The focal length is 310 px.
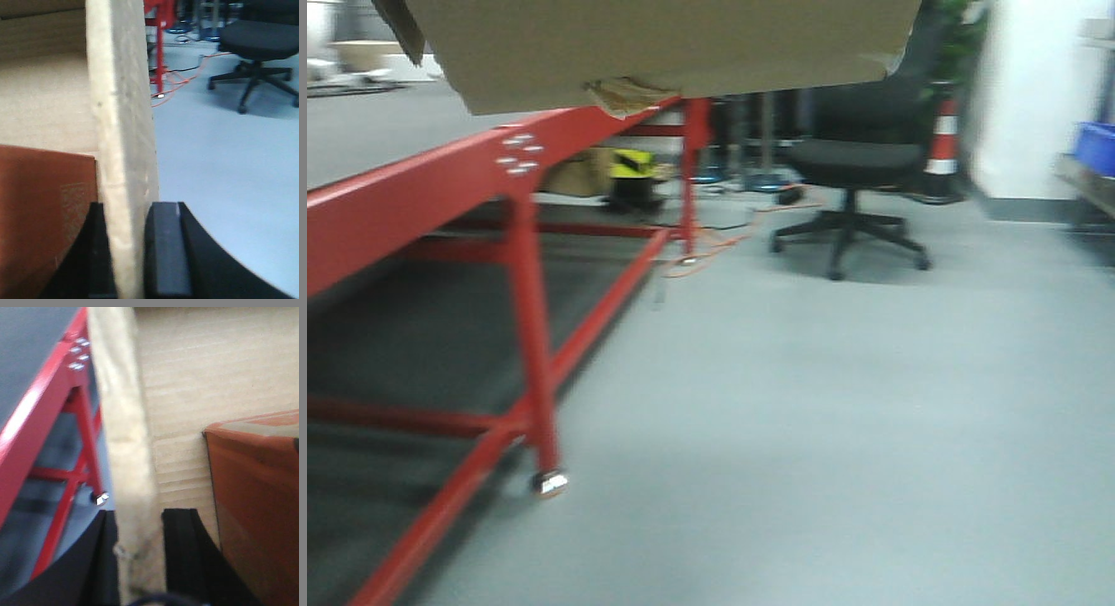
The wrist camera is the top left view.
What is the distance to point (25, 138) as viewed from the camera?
0.903 feet

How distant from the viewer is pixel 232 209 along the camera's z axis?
151.7 cm

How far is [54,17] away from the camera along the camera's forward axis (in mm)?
280

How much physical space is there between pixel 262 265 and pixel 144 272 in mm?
1424

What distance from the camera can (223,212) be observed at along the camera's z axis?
1.509 m

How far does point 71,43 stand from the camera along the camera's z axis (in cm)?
27.8

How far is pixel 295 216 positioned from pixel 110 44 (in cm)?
157.7

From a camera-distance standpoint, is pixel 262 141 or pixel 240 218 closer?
pixel 240 218

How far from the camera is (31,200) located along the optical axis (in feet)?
0.493

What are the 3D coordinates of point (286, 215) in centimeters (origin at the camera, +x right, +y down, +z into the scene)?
(62.6, 30.4, 147.3)

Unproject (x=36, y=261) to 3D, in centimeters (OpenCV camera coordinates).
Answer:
(-5.6, 5.6, 15.5)

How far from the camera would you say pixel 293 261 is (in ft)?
4.407

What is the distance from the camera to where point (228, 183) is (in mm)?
1614

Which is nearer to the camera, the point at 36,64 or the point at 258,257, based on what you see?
the point at 36,64

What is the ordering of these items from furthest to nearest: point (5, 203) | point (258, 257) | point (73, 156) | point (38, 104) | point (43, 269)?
point (258, 257)
point (38, 104)
point (73, 156)
point (43, 269)
point (5, 203)

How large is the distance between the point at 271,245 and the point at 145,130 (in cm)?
142.1

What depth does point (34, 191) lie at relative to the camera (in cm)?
15.4

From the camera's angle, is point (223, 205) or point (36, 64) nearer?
point (36, 64)

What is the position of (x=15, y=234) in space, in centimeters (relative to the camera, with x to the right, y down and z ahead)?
(-5.8, 3.6, 13.4)

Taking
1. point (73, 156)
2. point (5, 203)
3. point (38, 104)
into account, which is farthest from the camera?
point (38, 104)

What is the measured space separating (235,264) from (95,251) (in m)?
0.036

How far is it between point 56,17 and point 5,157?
0.648 ft

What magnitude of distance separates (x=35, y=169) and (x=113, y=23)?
0.317 feet
